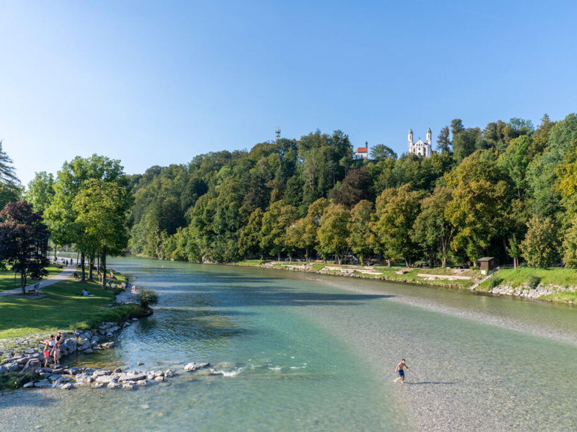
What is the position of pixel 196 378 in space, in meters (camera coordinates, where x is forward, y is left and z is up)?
(18.97, 4.79, -8.46)

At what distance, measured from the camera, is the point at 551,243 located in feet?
166

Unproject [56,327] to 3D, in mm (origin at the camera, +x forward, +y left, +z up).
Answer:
(24249, 15359, -7377)

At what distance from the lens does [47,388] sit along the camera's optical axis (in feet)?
57.0

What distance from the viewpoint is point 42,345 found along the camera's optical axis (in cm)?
2094

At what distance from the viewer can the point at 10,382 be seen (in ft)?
57.1

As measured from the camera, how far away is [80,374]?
18.5m

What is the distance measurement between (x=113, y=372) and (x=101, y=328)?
30.2ft

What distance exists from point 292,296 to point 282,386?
30.3 metres

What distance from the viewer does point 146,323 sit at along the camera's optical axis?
31216mm

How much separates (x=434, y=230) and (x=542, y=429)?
5758 centimetres

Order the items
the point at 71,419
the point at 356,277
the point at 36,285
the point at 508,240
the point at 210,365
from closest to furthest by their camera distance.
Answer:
the point at 71,419 → the point at 210,365 → the point at 36,285 → the point at 508,240 → the point at 356,277

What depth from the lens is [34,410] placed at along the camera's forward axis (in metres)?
15.0

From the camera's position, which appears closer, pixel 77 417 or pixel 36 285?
pixel 77 417

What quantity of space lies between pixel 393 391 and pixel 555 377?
9583 millimetres

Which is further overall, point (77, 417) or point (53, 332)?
point (53, 332)

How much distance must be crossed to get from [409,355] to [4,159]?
83372 mm

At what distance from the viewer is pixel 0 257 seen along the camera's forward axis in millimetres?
30919

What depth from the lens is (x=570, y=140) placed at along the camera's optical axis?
77.7 meters

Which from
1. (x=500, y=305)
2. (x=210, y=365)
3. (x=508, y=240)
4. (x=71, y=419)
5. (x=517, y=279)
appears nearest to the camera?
(x=71, y=419)

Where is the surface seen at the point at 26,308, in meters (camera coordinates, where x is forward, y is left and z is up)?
(27.57, 19.69, -7.00)

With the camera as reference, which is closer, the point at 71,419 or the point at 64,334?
the point at 71,419

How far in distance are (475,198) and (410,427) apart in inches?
2248
